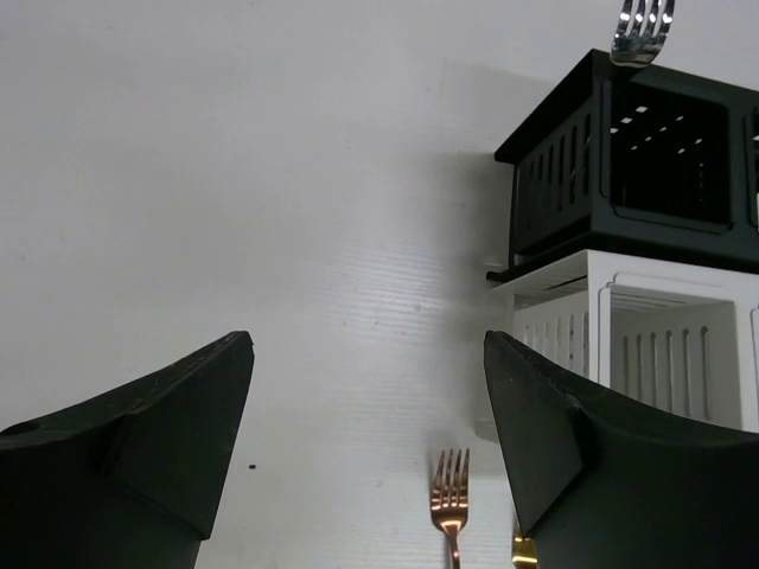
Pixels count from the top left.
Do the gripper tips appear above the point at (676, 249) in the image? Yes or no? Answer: No
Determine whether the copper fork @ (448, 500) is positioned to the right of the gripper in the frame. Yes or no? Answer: Yes
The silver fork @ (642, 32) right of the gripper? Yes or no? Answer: Yes
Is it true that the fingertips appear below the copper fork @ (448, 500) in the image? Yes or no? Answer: No
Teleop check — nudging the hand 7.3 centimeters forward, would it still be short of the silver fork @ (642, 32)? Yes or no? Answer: Yes
